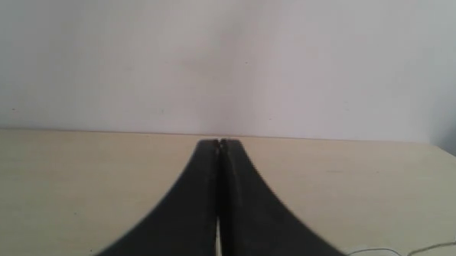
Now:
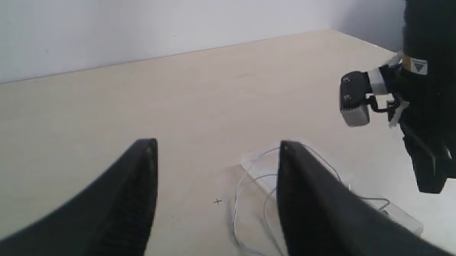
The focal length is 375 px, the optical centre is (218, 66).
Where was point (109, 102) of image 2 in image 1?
hidden
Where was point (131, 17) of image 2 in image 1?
[237, 96]
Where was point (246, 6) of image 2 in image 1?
[344, 104]
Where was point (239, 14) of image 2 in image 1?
[336, 111]
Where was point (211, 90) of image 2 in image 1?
[301, 178]
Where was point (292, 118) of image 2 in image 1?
[384, 226]
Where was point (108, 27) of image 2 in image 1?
[216, 100]
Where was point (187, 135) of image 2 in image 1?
hidden
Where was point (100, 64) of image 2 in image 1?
[202, 132]
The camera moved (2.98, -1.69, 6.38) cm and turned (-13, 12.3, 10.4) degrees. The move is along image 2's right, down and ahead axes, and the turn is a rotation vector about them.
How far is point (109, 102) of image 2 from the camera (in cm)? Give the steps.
Same point in image 1: hidden, so can't triangulate
Depth by eye ≈ 58.7 cm
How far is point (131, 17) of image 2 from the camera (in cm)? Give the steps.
Same point in image 1: (237, 96)
Lens distortion: small
Without the rotation = (237, 96) rotated by (13, -12.3, -10.4) degrees = (153, 14)
Shift in x = 153 - 131 = 22 px
Pixels from centre = 153 - 218 = -65 px
Depth = (focal length × move right - pixels from centre × move ahead) / shift = (375 × 2.98 - (-65) × 6.38) / 22 = (1117.5 - (-414.7)) / 22 = 1532.2 / 22 = 69.6 cm
